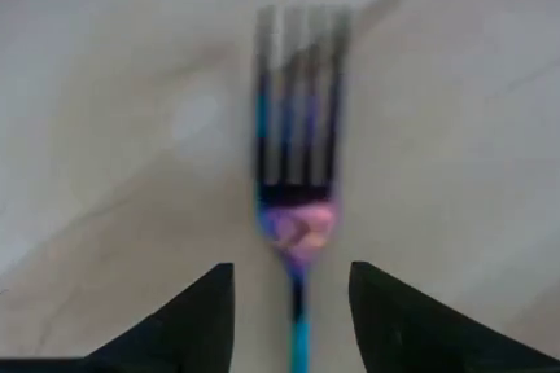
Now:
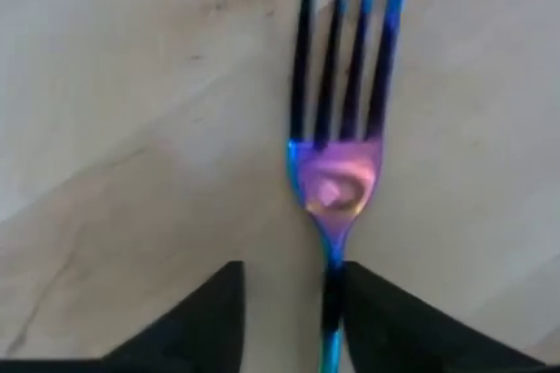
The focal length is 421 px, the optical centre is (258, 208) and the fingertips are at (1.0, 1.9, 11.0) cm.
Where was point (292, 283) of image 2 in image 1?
[266, 307]
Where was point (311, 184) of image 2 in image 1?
[279, 223]
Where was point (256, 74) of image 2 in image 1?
[227, 126]
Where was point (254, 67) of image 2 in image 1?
[225, 121]
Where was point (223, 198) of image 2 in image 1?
[203, 237]
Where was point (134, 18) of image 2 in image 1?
[118, 85]
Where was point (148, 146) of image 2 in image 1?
[136, 193]
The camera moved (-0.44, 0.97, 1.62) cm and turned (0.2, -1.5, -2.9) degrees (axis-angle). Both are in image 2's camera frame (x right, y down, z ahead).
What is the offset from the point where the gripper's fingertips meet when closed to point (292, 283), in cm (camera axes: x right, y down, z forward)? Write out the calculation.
Match in image 1: (266, 307)
Lens distortion: small
With the camera's turn undone = (266, 307) rotated by (-0.2, 1.5, 2.9) degrees = (272, 309)
Parallax in y = 309 - 283 = 26 px
Pixels from centre = 309 - 208 = 101 px
Depth = (focal length × move down - pixels from centre × move ahead) / parallax = (421 × 0.97 - 101 × 1.62) / 26 = (408.37 - 163.62) / 26 = 244.75 / 26 = 9.4 cm
Right of the camera = (x - centre x) × depth / focal length = (292 - 258) × 9.4 / 421 = 0.8 cm
Down from the camera = (y - centre y) × depth / focal length = (283 - 208) × 9.4 / 421 = 1.7 cm
From the fingertips = (right, down, depth) - fingertips = (0.8, 1.7, 9.4) - (1.0, 1.9, 11.0) = (-0.2, -0.2, -1.6) cm
Would the fingertips close on that exact spot? yes
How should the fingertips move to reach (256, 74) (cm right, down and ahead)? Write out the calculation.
Match in image 1: (227, 126)
Lens distortion: small
With the camera's turn undone = (227, 126) rotated by (-0.2, 1.5, 2.9) degrees = (242, 126)
Parallax in y = 126 - 74 = 52 px
Pixels from centre = 126 - 208 = -82 px
Depth = (focal length × move down - pixels from centre × move ahead) / parallax = (421 × 0.97 - (-82) × 1.62) / 52 = (408.37 - (-132.84)) / 52 = 541.21 / 52 = 10.4 cm
Right of the camera = (x - centre x) × depth / focal length = (256 - 258) × 10.4 / 421 = 0.0 cm
Down from the camera = (y - centre y) × depth / focal length = (74 - 208) × 10.4 / 421 = -3.3 cm
From the fingertips = (right, down, depth) - fingertips = (0.0, -3.3, 10.4) - (1.0, 1.9, 11.0) = (-1.0, -5.2, -0.6) cm
Would the fingertips close on that exact spot? no
